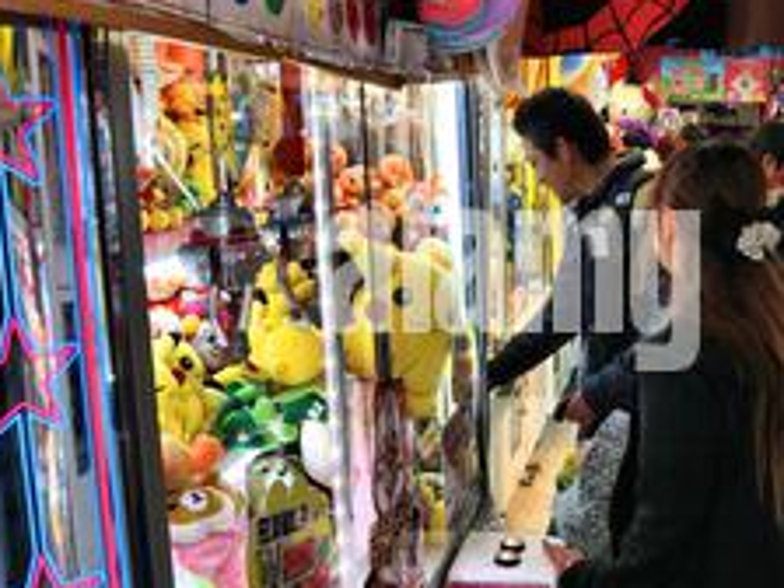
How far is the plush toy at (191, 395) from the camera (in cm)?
158.9
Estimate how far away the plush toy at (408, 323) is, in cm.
224.4
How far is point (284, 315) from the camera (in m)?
1.788
